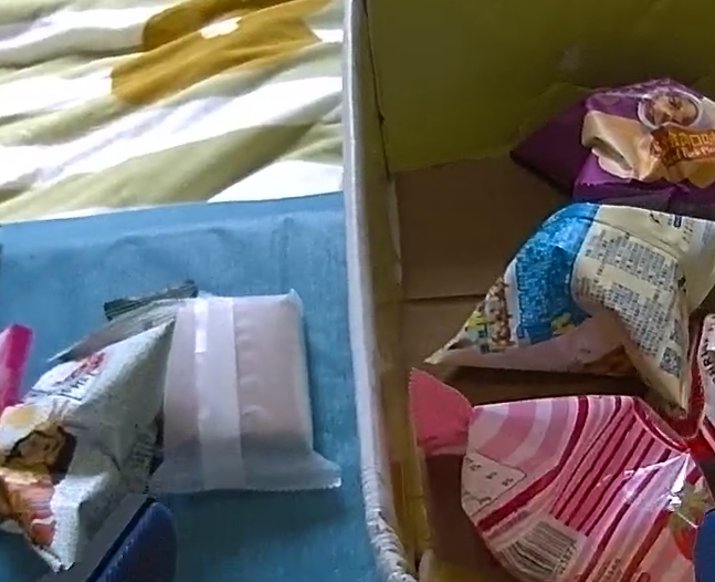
I want to know how far the surface at (418,362) is from the camera.

343 mm

Tell me the distance between the camera and the surface at (261,390).

310 mm

Tell me which of the surface at (460,308) and the surface at (693,237) sits nearer to the lens.

The surface at (693,237)

Camera-to-surface at (703,87) range?

373 mm

How much distance lies between the surface at (418,362) and the surface at (531,370), point to point?

61 mm

Could you work out the distance between the surface at (261,390) and the surface at (52,91)?

693 mm

What is the depth value of the surface at (52,91)?

812 mm

Find the distance between the surface at (531,370) and the camera.

306 mm

